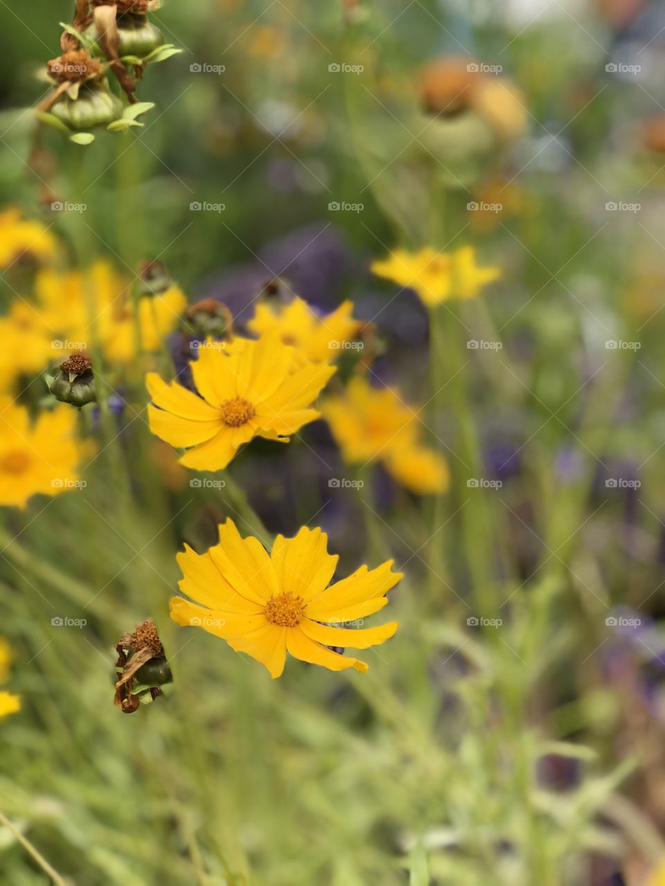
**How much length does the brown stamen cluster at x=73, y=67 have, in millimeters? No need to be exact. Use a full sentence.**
Measured along its longest side, the brown stamen cluster at x=73, y=67 is about 12 millimetres.

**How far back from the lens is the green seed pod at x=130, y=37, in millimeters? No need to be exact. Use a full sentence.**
Seen from the camera, the green seed pod at x=130, y=37 lies at a depth of 289 millimetres.

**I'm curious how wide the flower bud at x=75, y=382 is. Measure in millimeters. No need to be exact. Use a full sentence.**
To grasp the flower bud at x=75, y=382, the gripper must open about 9 millimetres.

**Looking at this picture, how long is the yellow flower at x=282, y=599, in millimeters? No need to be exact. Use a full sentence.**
The longest visible dimension of the yellow flower at x=282, y=599 is 47 millimetres.

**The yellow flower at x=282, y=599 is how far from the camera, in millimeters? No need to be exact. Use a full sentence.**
From the lens, the yellow flower at x=282, y=599 is about 286 millimetres away.

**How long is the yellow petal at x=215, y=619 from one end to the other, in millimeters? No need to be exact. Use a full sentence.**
The span of the yellow petal at x=215, y=619 along its longest direction is 19 millimetres.

